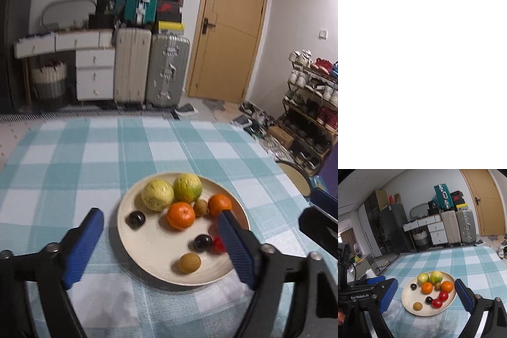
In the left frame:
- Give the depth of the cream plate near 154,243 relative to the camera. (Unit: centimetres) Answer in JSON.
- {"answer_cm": 25.0}
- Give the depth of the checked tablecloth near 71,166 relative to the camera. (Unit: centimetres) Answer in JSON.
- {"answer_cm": 34.5}
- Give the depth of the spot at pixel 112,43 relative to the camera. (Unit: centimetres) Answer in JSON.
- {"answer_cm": 132.9}
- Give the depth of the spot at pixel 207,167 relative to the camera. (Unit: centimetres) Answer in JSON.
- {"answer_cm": 42.1}
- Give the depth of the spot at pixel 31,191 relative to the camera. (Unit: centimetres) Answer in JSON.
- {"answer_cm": 27.0}
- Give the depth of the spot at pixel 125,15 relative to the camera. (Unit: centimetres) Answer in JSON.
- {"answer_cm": 129.8}
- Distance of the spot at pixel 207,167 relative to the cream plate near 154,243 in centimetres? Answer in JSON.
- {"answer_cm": 23.3}
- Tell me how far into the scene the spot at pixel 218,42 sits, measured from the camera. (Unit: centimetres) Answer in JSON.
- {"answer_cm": 187.0}
